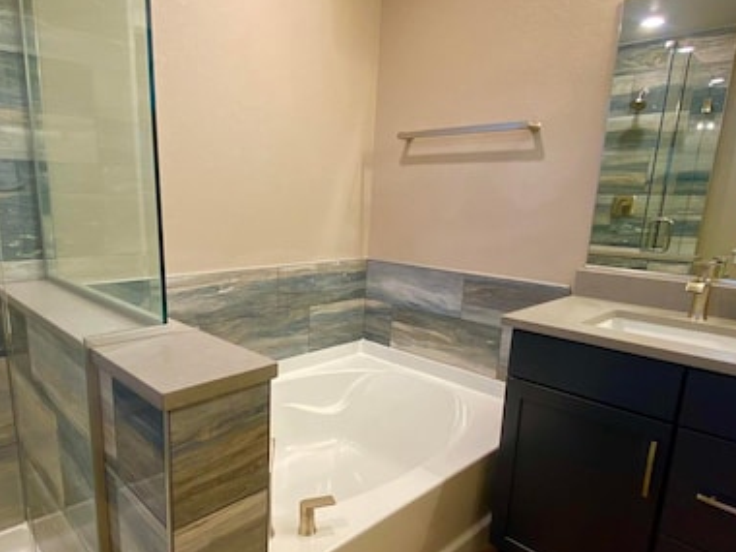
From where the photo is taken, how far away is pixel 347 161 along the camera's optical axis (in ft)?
8.33

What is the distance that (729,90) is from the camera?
1754mm

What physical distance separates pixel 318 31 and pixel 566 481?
6.64ft

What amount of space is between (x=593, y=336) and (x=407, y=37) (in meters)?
1.68

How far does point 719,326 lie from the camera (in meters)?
1.68

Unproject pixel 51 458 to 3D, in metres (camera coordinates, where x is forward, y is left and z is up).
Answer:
(1.27, 0.87, -0.50)

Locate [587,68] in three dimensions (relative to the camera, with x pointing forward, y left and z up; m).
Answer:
(2.02, -0.79, 0.74)

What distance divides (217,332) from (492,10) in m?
1.73

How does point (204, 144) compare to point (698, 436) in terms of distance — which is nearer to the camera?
point (698, 436)

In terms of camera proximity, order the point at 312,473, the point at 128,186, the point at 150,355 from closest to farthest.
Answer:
1. the point at 150,355
2. the point at 128,186
3. the point at 312,473

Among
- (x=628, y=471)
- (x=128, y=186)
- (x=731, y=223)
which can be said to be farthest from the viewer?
(x=731, y=223)

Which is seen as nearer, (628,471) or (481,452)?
(628,471)

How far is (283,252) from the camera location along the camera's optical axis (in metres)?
2.30

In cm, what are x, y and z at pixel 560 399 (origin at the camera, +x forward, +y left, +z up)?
(156, -57, -38)

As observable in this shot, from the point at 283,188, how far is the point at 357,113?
59 centimetres

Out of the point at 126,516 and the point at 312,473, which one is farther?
the point at 312,473

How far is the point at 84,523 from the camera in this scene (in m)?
1.10

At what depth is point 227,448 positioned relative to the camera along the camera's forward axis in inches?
32.2

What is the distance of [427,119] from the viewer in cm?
244

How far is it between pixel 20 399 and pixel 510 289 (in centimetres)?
186

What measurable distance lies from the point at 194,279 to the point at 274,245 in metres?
0.42

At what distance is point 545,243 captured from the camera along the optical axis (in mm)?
2137

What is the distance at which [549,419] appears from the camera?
1.59 meters
